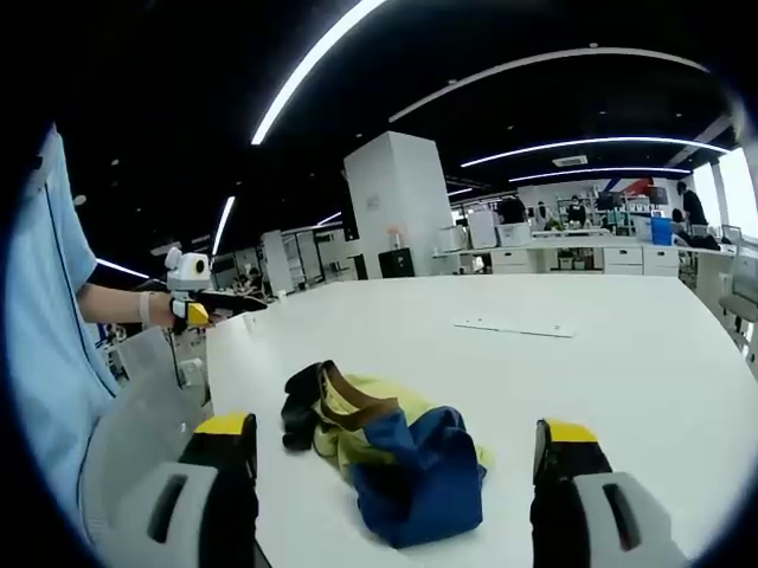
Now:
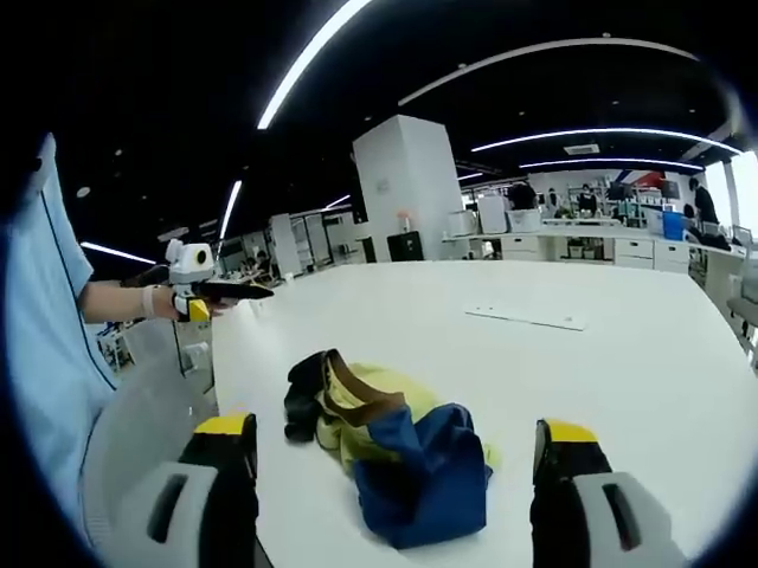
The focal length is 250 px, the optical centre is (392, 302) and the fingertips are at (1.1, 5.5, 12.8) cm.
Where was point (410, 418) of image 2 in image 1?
[404, 420]
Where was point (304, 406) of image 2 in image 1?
[301, 416]
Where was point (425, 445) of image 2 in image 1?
[419, 443]
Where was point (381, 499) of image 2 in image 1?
[379, 499]
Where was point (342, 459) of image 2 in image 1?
[340, 464]
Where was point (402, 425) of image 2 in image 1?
[396, 427]
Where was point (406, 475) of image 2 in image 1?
[401, 475]
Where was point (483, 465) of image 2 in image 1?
[477, 465]
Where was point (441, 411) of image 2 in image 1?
[433, 414]
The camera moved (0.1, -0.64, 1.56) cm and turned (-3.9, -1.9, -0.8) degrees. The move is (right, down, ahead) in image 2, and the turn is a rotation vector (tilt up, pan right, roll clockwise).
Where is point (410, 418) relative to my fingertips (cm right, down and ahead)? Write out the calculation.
Match in image 1: (404, 420)
Lens distortion: too large to triangulate
Depth ≈ 19.6 cm
Right of the camera ≈ 1.5 cm
Down from the camera ≈ 9.9 cm
From the fingertips = (right, down, depth) − fingertips = (1.5, 9.9, 19.6) − (1.1, 5.5, 12.8) = (0.4, 4.4, 6.8) cm
Between the fingers? no
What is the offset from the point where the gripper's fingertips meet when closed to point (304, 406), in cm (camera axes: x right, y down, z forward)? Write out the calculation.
Match in image 1: (301, 416)
Lens distortion: too large to triangulate
Depth ≈ 29.7 cm
Right of the camera ≈ -11.6 cm
Down from the camera ≈ 13.8 cm
From the fingertips = (right, down, depth) − fingertips = (-11.6, 13.8, 29.7) − (1.1, 5.5, 12.8) = (-12.7, 8.3, 16.9) cm
Between the fingers? no
